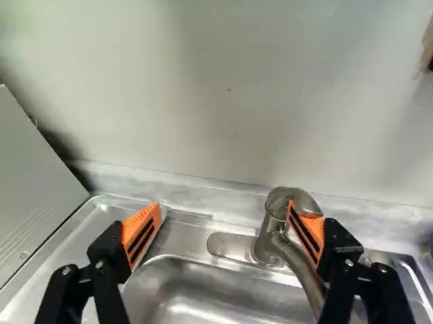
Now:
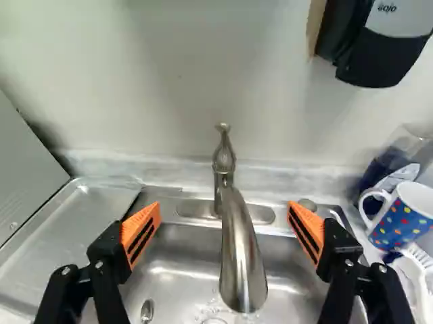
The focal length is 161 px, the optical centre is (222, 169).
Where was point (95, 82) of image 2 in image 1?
[124, 92]
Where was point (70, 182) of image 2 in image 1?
[89, 200]
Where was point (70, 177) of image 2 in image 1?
[90, 195]
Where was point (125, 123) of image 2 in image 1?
[154, 140]
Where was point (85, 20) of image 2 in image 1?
[117, 15]
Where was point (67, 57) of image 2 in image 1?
[93, 62]
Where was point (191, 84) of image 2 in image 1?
[243, 100]
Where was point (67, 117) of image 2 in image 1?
[90, 129]
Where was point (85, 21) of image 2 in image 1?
[117, 16]
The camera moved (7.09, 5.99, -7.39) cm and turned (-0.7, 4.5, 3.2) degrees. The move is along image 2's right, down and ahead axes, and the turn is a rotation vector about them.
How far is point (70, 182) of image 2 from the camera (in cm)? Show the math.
Same point in image 1: (89, 200)
Lens distortion: small
Corrected for the turn = (89, 200) rotated by (0.7, -4.5, -3.2) degrees = (69, 208)
Disparity in y = 208 − 182 = 26 px
Pixels from centre = 208 − 169 = 39 px
Depth = (focal length × move down − pixels from centre × move ahead) / disparity = (161 × 5.99 − 39 × (-7.39)) / 26 = (964.39 − (-288.21)) / 26 = 1252.6 / 26 = 48.2 cm
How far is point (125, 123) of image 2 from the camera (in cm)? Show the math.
Same point in image 1: (154, 140)
Lens distortion: small
Corrected for the turn = (154, 140) rotated by (0.7, -4.5, -3.2) degrees = (137, 141)
Disparity in y = 141 − 123 = 18 px
Pixels from centre = 141 − 169 = -28 px
Depth = (focal length × move down − pixels from centre × move ahead) / disparity = (161 × 5.99 − (-28) × (-7.39)) / 18 = (964.39 − 206.92) / 18 = 757.47 / 18 = 42.1 cm
